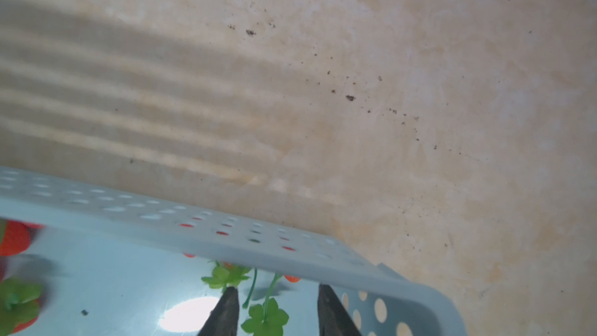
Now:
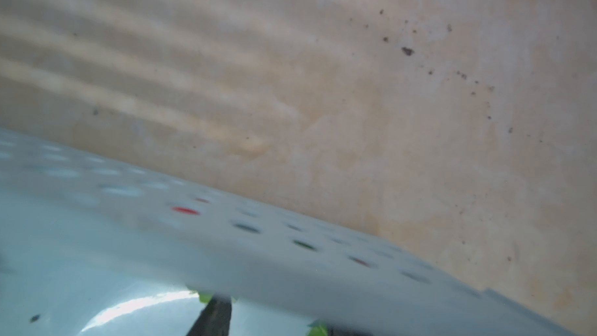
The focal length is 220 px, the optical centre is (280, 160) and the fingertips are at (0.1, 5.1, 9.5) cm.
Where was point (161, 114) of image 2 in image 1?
[176, 159]
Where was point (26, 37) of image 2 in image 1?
[84, 115]
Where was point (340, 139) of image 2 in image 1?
[306, 165]
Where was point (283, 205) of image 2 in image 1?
[266, 216]
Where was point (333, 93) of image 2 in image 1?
[298, 132]
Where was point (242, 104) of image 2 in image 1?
[233, 146]
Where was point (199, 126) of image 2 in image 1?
[203, 165]
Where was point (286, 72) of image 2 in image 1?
[263, 121]
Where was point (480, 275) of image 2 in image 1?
[424, 259]
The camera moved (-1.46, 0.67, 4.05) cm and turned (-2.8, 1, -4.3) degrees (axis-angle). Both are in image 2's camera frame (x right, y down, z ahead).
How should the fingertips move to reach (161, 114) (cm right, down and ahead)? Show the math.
In image 1: (176, 159)
Lens distortion: small, but non-square pixels can throw off triangulation
Depth by eye ≈ 10.0 cm
Right of the camera = (x - centre x) × depth / focal length = (161 - 280) × 10.0 / 220 = -5.4 cm
Down from the camera = (y - centre y) × depth / focal length = (114 - 160) × 10.0 / 220 = -2.1 cm
From the fingertips = (right, down, depth) - fingertips = (-5.4, -2.1, 10.0) - (0.1, 5.1, 9.5) = (-5.5, -7.2, 0.5) cm
Is that point where the fingertips would close? no
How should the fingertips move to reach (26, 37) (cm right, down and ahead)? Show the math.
In image 1: (84, 115)
Lens distortion: small
Without the rotation = (84, 115) rotated by (2.8, -1, 4.3) degrees = (79, 88)
Parallax in x = 79 - 26 = 53 px
Pixels from centre = 79 - 280 = -201 px
Depth = (focal length × move right - pixels from centre × move ahead) / parallax = (220 × (-1.46) - (-201) × 4.05) / 53 = (-321.2 - (-814.05)) / 53 = 492.85 / 53 = 9.3 cm
Right of the camera ≈ -10.7 cm
Down from the camera ≈ -4.9 cm
From the fingertips = (right, down, depth) - fingertips = (-10.7, -4.9, 9.3) - (0.1, 5.1, 9.5) = (-10.8, -10.0, -0.2) cm
Is that point where the fingertips would close? no
